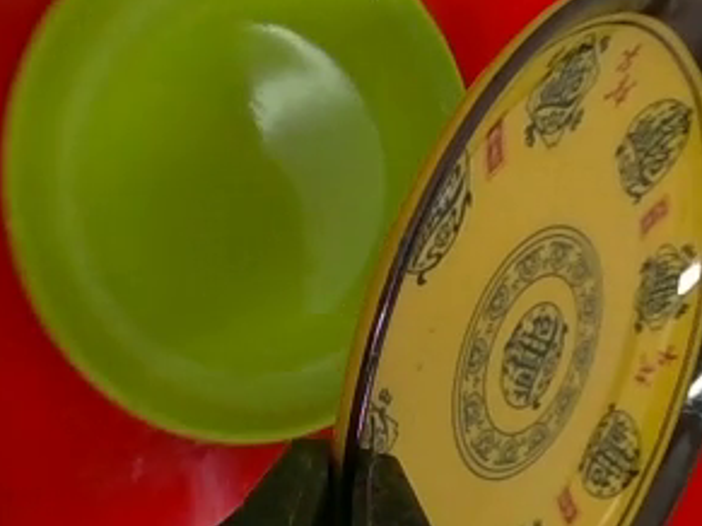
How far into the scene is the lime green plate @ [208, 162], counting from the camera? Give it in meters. 0.278 metres.
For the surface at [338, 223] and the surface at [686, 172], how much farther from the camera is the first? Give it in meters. 0.085 metres.
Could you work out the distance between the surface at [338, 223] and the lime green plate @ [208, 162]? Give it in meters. 0.047 metres.
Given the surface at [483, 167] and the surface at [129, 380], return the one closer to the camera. The surface at [483, 167].
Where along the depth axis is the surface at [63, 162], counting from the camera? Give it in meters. 0.252 metres.
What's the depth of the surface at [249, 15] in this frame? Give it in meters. 0.278 metres.
